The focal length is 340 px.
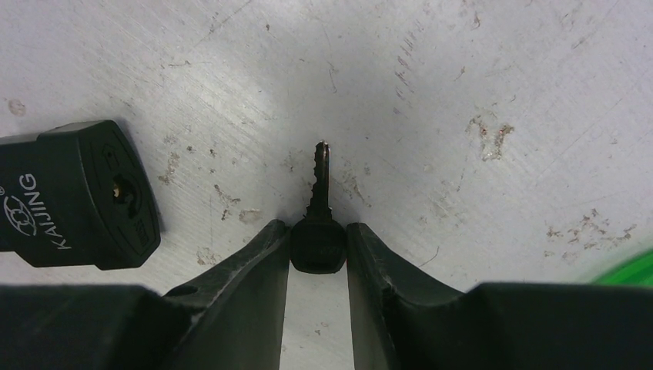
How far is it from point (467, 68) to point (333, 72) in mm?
49

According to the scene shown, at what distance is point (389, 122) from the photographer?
13.0 cm

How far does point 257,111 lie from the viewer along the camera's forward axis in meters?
0.129

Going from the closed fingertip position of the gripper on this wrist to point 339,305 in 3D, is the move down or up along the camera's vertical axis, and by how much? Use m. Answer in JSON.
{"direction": "down", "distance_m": 0.043}

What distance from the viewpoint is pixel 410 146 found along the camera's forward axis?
0.438 ft

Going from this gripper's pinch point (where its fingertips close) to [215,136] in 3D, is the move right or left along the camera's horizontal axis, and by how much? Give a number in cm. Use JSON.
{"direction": "left", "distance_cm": 4.0}

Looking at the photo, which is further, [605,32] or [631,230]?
[631,230]

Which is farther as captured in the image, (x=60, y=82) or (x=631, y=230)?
(x=631, y=230)

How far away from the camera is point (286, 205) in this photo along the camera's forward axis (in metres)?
0.146

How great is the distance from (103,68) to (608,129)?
0.194 m

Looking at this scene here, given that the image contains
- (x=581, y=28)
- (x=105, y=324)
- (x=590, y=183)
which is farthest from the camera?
(x=590, y=183)

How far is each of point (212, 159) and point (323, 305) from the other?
0.091 meters

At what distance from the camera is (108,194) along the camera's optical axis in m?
0.121

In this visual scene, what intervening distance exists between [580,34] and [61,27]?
18.2cm

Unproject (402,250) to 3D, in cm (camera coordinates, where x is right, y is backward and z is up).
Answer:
(3.6, -15.5, -3.0)

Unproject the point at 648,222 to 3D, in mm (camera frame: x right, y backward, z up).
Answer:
(143, -146, -17)

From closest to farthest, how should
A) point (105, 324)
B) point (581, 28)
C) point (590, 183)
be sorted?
point (105, 324) → point (581, 28) → point (590, 183)

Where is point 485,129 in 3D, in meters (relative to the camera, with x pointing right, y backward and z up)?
(0.063, -0.130, 0.021)

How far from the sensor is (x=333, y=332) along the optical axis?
0.178 metres

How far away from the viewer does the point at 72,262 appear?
0.132 m

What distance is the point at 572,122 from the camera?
5.04 inches

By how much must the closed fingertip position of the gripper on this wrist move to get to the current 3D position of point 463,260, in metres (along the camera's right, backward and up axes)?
(0.069, -0.007, -0.018)

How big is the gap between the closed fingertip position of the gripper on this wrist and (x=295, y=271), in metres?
0.029

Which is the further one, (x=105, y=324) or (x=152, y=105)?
(x=152, y=105)

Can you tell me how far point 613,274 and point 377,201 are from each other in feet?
0.390

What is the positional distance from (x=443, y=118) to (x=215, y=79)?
88mm

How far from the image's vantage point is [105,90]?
12.6 cm
